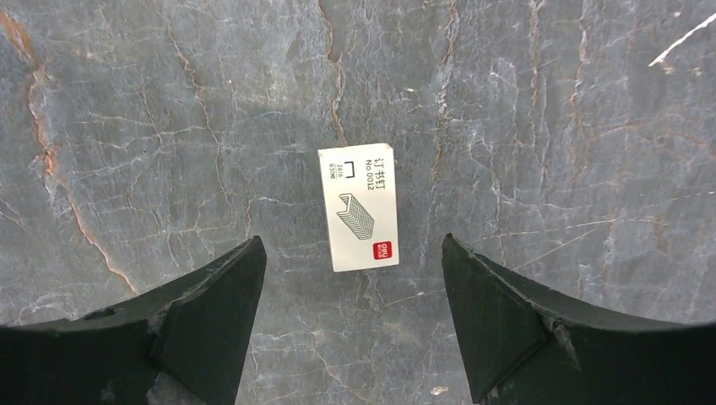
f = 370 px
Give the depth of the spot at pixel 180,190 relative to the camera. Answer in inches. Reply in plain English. In camera coordinates, the spot at pixel 180,190 has a depth of 6.5 in.
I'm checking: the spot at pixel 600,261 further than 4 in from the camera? yes
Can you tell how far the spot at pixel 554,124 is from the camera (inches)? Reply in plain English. The range from the camera to the spot at pixel 554,124 is 6.6 in.
